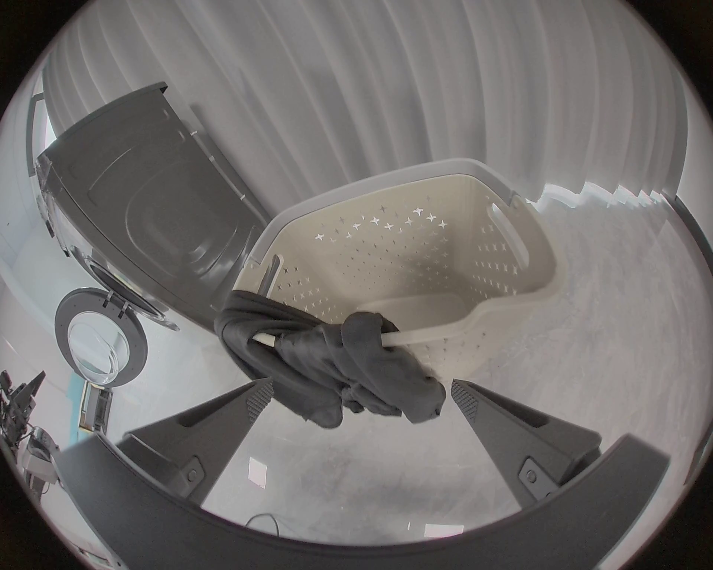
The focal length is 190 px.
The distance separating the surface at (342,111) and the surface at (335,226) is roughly 40.0 cm.
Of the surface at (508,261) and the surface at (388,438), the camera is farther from the surface at (388,438).
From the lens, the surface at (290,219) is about 34.5 cm away.
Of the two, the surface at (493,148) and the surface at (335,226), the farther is the surface at (493,148).
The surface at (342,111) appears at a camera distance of 44.3 cm.
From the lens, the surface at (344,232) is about 37.3 cm away.
